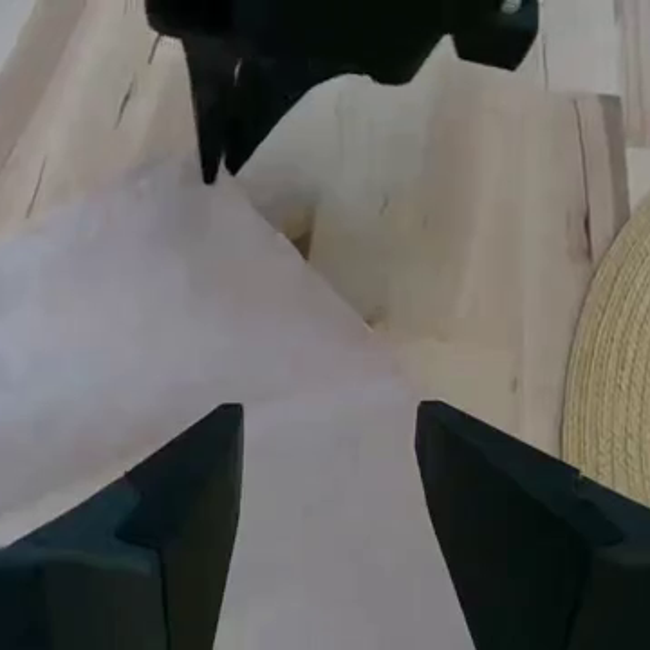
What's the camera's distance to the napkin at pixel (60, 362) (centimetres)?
23.0
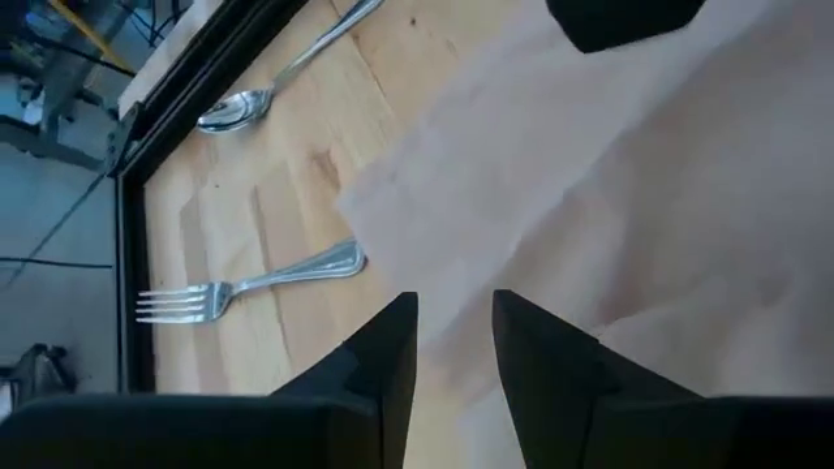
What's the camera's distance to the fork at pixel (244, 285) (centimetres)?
28.8
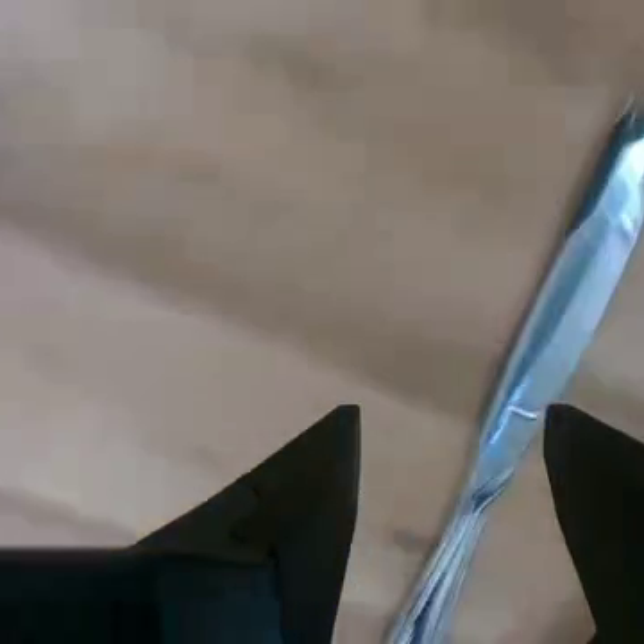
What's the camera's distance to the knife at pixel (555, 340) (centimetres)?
16.7
